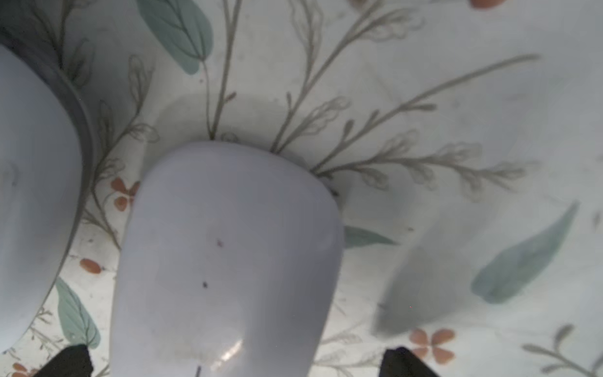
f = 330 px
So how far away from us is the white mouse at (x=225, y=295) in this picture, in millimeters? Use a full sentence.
The camera sees the white mouse at (x=225, y=295) at a depth of 81 millimeters.
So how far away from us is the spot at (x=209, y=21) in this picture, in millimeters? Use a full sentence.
The camera sees the spot at (x=209, y=21) at a depth of 77 millimeters.
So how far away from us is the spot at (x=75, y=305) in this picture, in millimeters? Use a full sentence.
The camera sees the spot at (x=75, y=305) at a depth of 113 millimeters.
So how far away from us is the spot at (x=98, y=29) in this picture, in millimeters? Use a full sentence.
The camera sees the spot at (x=98, y=29) at a depth of 77 millimeters.
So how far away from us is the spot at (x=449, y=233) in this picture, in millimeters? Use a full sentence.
The camera sees the spot at (x=449, y=233) at a depth of 98 millimeters.
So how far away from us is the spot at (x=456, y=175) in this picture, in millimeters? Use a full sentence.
The camera sees the spot at (x=456, y=175) at a depth of 92 millimeters.
